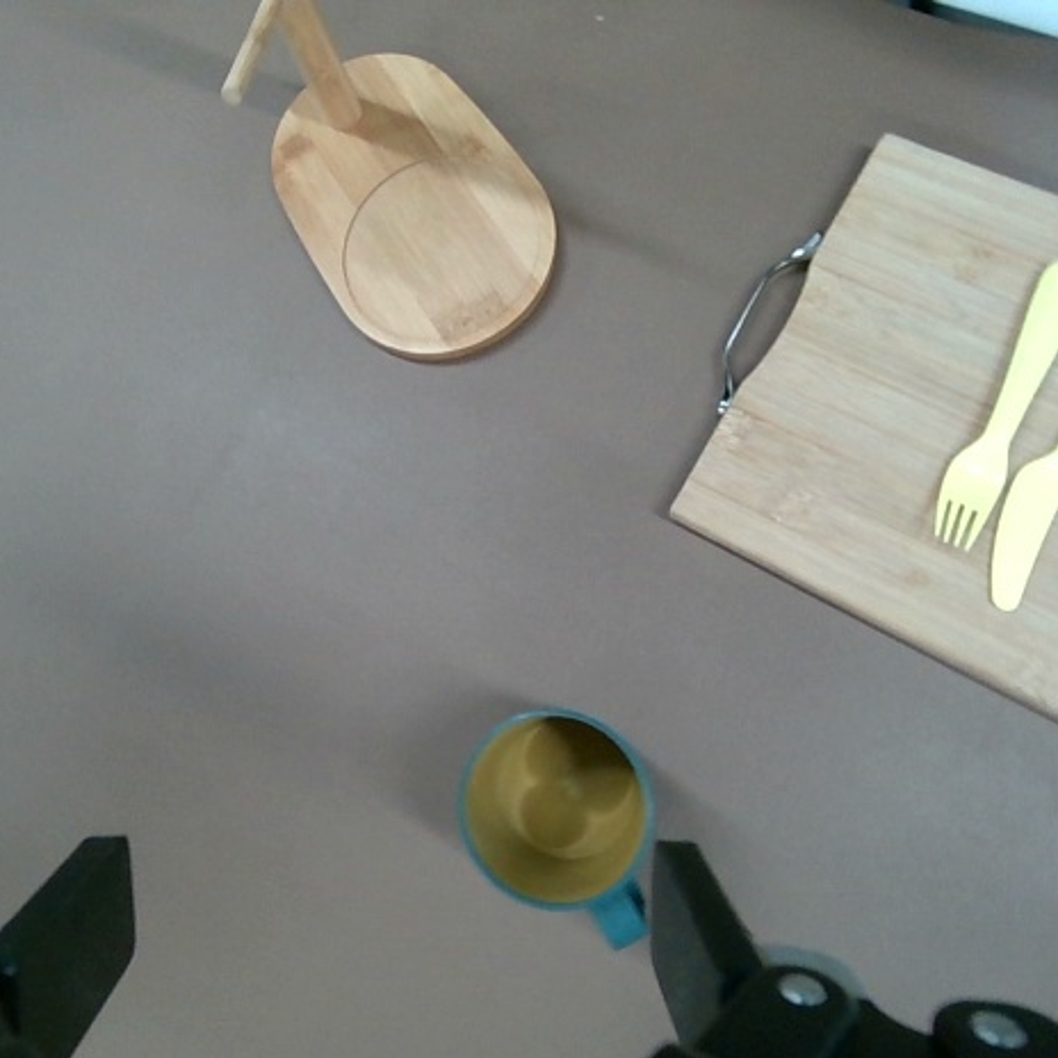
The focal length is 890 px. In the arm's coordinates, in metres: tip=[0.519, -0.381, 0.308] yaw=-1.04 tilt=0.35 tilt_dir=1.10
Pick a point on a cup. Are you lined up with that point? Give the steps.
Cup: at (555, 787)
Spot straight below the gripper: (544, 794)
Error right in the image ≈ 0.006 m
Error up in the image ≈ 0.002 m
Image right, in the arm's axes = (cos(yaw), sin(yaw)) = (cos(-1.04), sin(-1.04)) = (0.506, -0.862)
Image up, in the arm's axes = (-sin(yaw), cos(yaw)) = (0.862, 0.506)
Move = error right × image right + error up × image up = 0.006 × (0.506, -0.862) + 0.002 × (0.862, 0.506) = (0.005, -0.004) m
Goal = tip + move = (0.519, -0.381) + (0.005, -0.004) = (0.524, -0.385) m
Distance to move = √(0.005² + (-0.004)²) = 0.006 m
Lined up (within 0.02 m)? 0.006 < 0.02, so yes
